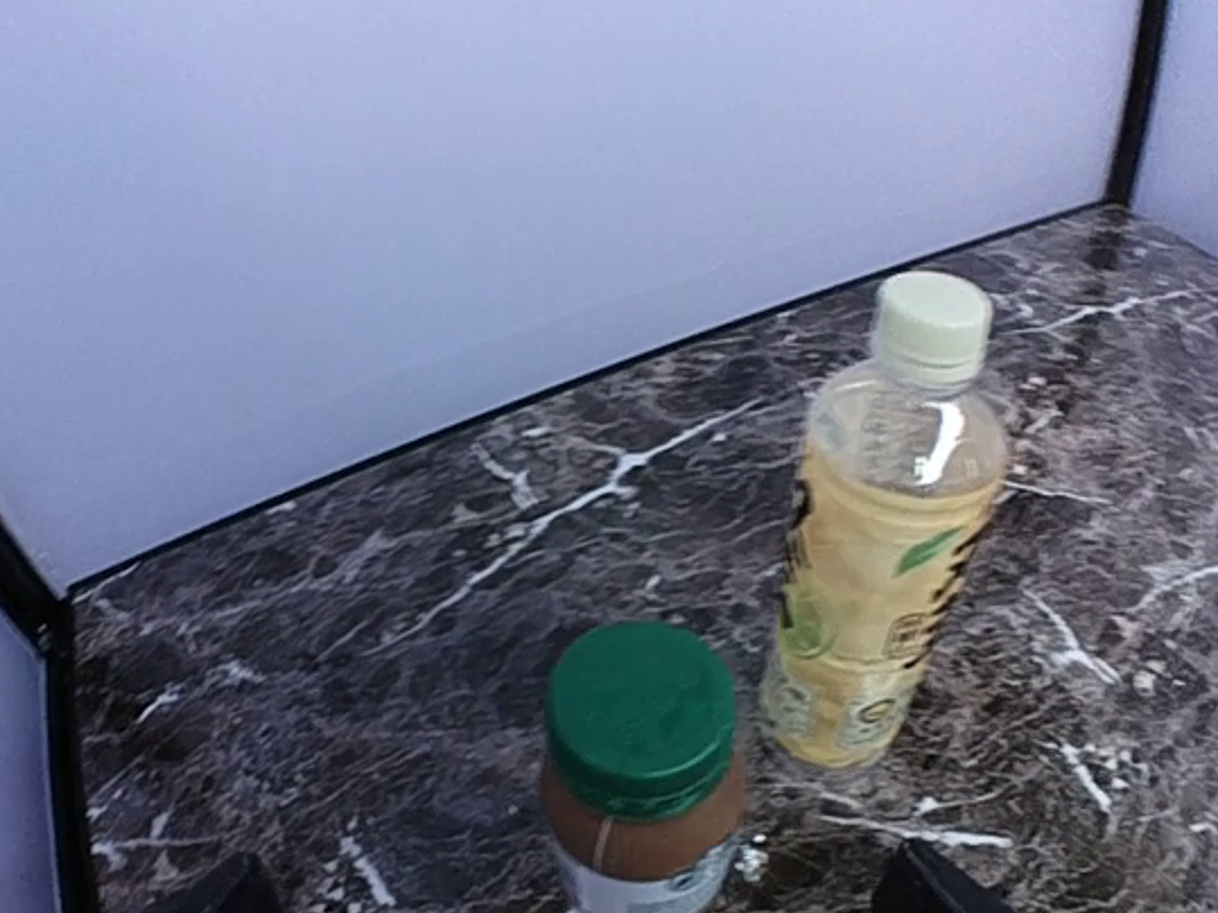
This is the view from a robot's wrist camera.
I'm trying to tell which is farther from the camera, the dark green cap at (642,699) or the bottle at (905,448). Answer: bottle
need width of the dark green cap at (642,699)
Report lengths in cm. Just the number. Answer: 3.7
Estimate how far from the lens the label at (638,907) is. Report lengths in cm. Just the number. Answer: 18.0
